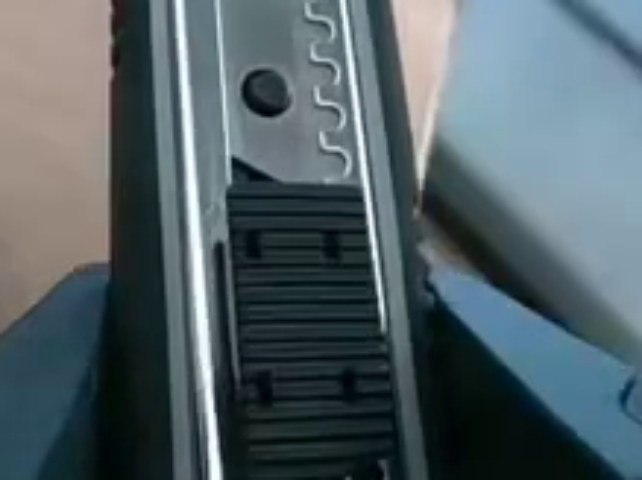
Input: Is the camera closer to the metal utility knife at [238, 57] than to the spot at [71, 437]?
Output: No.
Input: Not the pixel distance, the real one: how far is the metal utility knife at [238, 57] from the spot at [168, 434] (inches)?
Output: 1.4 in.
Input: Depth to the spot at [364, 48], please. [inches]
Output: 3.8 in.
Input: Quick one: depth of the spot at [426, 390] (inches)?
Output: 3.3 in.
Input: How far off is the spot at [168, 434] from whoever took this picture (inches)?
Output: 3.0 in.
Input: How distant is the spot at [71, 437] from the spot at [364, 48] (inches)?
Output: 1.9 in.
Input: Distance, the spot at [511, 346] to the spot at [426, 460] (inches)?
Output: 0.5 in.
